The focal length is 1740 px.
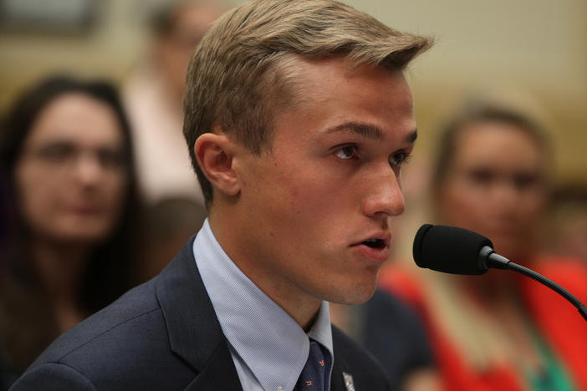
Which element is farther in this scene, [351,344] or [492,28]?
[492,28]

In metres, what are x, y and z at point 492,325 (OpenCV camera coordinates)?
(0.64, 0.42, 5.60)

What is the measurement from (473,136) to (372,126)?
3263 millimetres

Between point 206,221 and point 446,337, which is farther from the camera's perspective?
point 446,337

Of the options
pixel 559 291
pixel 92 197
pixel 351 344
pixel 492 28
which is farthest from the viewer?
pixel 492 28

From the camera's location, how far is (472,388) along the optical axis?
16.9ft

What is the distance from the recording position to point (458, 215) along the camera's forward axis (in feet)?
18.8

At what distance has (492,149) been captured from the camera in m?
5.79

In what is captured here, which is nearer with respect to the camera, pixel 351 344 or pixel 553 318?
pixel 351 344

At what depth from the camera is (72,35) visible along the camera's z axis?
10.0m

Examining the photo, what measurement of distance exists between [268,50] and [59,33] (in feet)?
24.2

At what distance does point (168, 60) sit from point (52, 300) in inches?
90.9

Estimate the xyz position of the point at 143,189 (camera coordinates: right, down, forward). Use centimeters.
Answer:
(-48, -2, 550)

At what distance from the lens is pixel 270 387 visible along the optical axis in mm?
2717

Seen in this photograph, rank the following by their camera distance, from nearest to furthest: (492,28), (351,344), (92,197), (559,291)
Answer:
(559,291), (351,344), (92,197), (492,28)

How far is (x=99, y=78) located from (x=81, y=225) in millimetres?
904

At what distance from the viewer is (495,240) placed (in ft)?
18.4

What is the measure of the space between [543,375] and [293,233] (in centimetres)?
291

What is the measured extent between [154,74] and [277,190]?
4.79 meters

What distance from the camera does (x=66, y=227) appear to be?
501cm

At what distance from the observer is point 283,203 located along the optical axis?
2.70 metres

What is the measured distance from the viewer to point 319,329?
9.70 feet

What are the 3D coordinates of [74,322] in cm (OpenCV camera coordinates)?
(-61, 36, 485)
